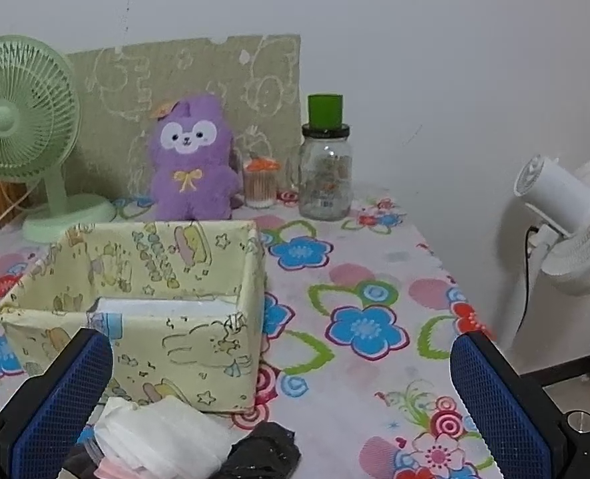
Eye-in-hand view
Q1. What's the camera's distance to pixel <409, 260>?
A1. Roughly 0.512 m from the viewpoint.

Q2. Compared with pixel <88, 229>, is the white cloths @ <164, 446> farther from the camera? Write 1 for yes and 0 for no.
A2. 0

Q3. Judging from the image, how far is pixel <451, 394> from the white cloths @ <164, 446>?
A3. Approximately 0.229 m.

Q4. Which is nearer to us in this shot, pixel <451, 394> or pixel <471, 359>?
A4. I'd say pixel <471, 359>.

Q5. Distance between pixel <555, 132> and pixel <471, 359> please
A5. About 0.877 m apart.

